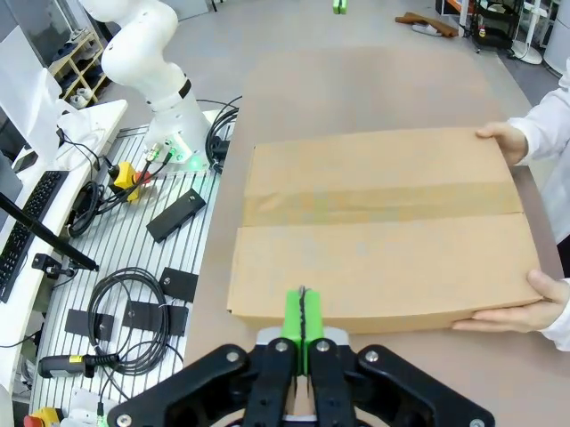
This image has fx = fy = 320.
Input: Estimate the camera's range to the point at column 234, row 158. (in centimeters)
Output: Its depth is about 58.1 cm.
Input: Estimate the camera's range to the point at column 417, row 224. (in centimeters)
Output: Its depth is about 33.1 cm.
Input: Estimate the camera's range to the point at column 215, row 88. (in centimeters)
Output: Its depth is about 207.5 cm.
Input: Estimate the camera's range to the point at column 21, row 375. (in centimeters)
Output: Its depth is about 58.8 cm.
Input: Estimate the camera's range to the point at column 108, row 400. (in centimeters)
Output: Its depth is about 50.8 cm.
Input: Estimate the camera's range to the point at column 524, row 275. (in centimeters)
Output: Its depth is about 27.1 cm.
